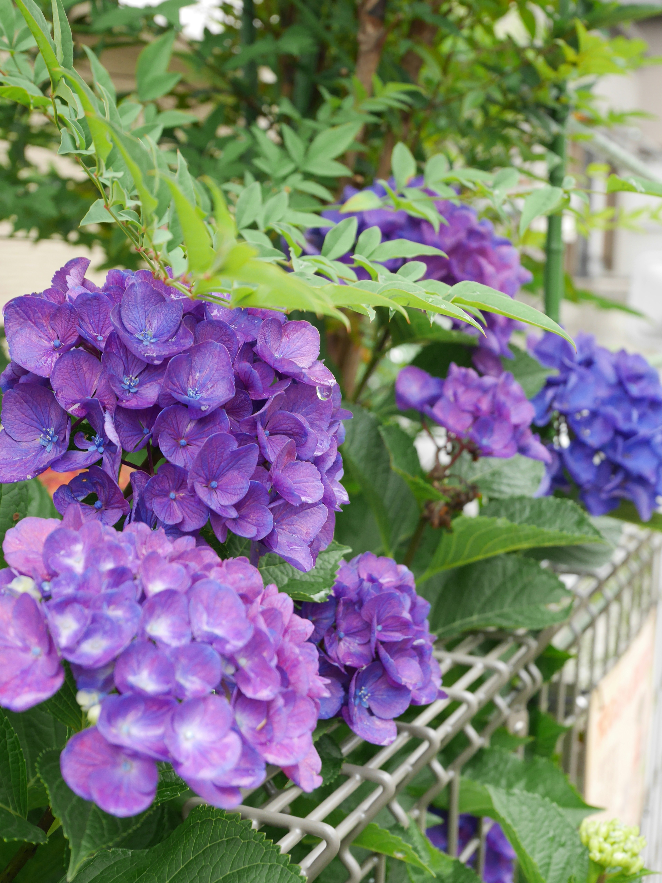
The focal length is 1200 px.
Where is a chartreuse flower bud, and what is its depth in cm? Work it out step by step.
Position in the image: (613, 844)
Opposite edges: (581, 826), (642, 861)
Apparent span = sqrt((642 - 581)^2 + (861 - 826)^2) = 70 px
Physical span: about 4.3 cm
Distance from the camera = focal length * physical span / apparent span = 1200 * 4.3 / 70 = 73.7 cm
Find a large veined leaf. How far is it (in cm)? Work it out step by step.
Position in the image: (511, 531)
Opposite edges: (435, 550), (585, 515)
Apparent span = sqrt((585 - 435)^2 + (550 - 515)^2) = 154 px
Physical span: about 10.5 cm
Distance from the camera = focal length * physical span / apparent span = 1200 * 10.5 / 154 = 81.8 cm
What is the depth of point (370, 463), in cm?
84.6
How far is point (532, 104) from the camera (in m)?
1.020
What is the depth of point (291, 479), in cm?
57.8
